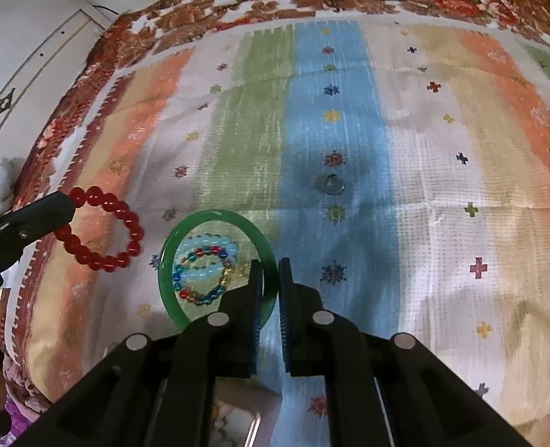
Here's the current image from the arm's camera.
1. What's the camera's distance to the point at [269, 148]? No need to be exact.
about 12 in
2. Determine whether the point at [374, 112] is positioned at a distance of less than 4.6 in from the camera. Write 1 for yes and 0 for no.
0
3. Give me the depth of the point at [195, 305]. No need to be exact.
about 10 in
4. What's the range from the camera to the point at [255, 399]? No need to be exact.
about 7 in
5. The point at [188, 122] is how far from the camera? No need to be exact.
about 14 in
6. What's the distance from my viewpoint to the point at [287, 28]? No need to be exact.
about 16 in
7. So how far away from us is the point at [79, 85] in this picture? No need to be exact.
about 24 in
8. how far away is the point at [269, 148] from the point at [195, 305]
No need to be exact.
about 8 in
